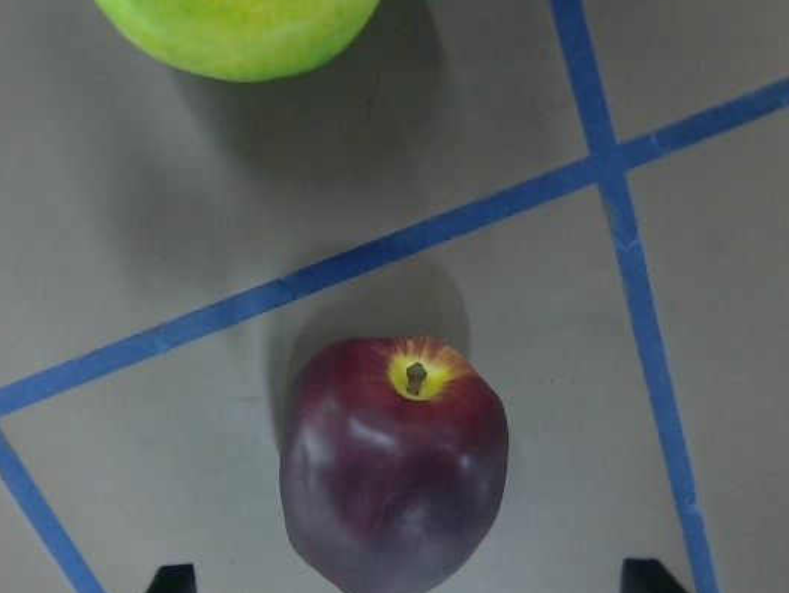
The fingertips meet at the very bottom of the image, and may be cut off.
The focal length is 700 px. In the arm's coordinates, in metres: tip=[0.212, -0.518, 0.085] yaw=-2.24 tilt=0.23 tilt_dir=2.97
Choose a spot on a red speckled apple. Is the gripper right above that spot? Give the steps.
Red speckled apple: pixel (395, 437)
Spot straight below the gripper: (374, 470)
Gap right in the image: about 0.007 m
Gap up in the image: about 0.009 m
Image right, in the arm's axes = (cos(yaw), sin(yaw)) = (cos(-2.24), sin(-2.24)) = (-0.620, -0.784)
Image up, in the arm's axes = (-sin(yaw), cos(yaw)) = (0.784, -0.620)
Move = gap right * image right + gap up * image up = 0.007 * (-0.620, -0.784) + 0.009 * (0.784, -0.620) = (0.003, -0.011) m
Target = tip + move = (0.212, -0.518) + (0.003, -0.011) = (0.215, -0.529) m
Length of the move = sqrt(0.003^2 + (-0.011)^2) = 0.011 m
Lined up (within 0.02 m)? 0.011 < 0.02, so yes
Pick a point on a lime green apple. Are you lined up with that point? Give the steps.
Lime green apple: pixel (234, 23)
Spot straight below the gripper: (374, 470)
Gap right in the image: about -0.031 m
Gap up in the image: about 0.122 m
Image right, in the arm's axes = (cos(yaw), sin(yaw)) = (cos(-2.24), sin(-2.24)) = (-0.620, -0.784)
Image up, in the arm's axes = (-sin(yaw), cos(yaw)) = (0.784, -0.620)
Move = gap right * image right + gap up * image up = -0.031 * (-0.620, -0.784) + 0.122 * (0.784, -0.620) = (0.115, -0.051) m
Target = tip + move = (0.212, -0.518) + (0.115, -0.051) = (0.327, -0.569) m
Length of the move = sqrt(0.115^2 + (-0.051)^2) = 0.126 m
Lined up (within 0.02 m)? 0.126 >= 0.02, so no
